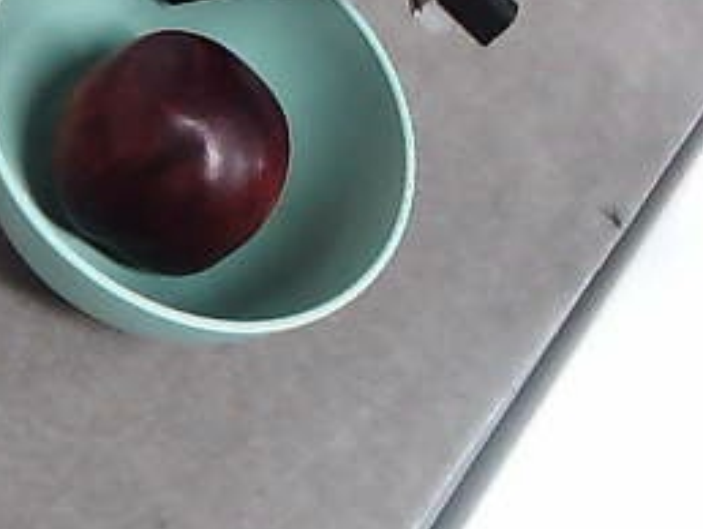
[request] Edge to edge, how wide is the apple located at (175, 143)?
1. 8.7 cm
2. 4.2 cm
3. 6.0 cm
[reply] 3
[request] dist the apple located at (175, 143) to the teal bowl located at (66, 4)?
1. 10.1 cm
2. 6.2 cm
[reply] 2
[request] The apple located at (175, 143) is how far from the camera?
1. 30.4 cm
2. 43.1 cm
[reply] 1
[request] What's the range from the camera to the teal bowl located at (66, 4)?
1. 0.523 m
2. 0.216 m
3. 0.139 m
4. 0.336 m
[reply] 4
